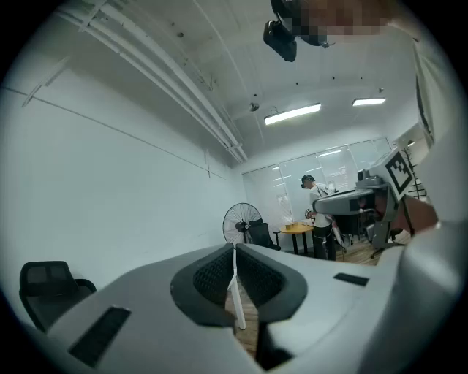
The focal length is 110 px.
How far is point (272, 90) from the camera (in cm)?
201.1
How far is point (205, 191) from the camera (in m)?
1.804
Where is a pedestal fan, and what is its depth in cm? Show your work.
Location: (238, 218)
Edge pixels: (225, 215), (248, 229)
Apparent size = sqrt((248 - 225)^2 + (229 - 215)^2) = 27 px
Real size: about 44.5 cm
Distance = focal length * real size / apparent size = 110 * 44.5 / 27 = 181.3 cm
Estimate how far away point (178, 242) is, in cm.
105.5
